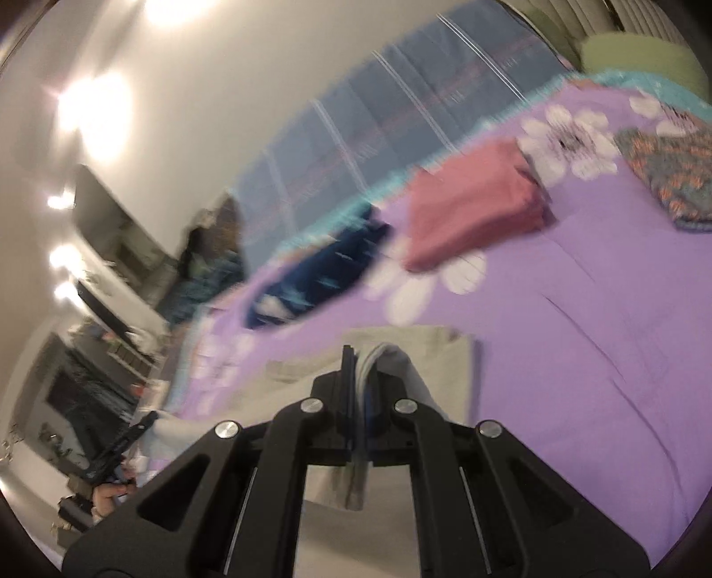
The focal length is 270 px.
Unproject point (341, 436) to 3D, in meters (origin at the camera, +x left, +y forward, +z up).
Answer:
(0.005, 0.073, -0.046)

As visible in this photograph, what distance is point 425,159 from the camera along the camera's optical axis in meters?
0.768

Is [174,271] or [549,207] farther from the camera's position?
[174,271]

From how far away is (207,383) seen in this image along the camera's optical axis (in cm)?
62.2

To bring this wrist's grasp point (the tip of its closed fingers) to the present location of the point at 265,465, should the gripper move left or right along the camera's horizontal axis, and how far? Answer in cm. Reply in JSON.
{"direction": "left", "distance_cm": 2.3}

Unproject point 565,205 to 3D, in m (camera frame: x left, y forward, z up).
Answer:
(-0.250, 0.249, 0.094)

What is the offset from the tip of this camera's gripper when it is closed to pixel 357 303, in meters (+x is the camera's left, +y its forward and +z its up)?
(0.001, 0.245, 0.010)

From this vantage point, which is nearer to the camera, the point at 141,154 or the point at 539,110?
the point at 539,110

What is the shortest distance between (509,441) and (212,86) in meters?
1.578

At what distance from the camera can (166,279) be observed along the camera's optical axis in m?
3.116

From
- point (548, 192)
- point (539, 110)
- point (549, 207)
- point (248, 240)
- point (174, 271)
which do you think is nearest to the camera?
point (549, 207)

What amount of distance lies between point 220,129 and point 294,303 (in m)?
1.186

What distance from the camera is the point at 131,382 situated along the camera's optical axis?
9.957 feet

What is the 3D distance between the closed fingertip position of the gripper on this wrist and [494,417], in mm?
110

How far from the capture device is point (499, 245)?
0.875 feet

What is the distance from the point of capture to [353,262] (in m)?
0.429

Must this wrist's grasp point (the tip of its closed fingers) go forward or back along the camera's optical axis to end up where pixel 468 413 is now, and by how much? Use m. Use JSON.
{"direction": "forward", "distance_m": 0.038}

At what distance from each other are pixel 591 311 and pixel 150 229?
2.309 m

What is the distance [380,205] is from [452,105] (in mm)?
430

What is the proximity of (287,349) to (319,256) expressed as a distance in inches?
6.39

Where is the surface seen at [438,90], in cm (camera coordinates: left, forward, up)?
(-26.9, 71.0, 63.8)

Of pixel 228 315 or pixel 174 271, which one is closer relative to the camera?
pixel 228 315

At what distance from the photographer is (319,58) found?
0.873m

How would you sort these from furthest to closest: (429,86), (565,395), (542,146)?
(429,86), (542,146), (565,395)

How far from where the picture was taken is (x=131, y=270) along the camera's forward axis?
2.968 metres

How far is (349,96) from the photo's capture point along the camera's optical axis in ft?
2.723

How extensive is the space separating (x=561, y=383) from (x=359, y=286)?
310 mm
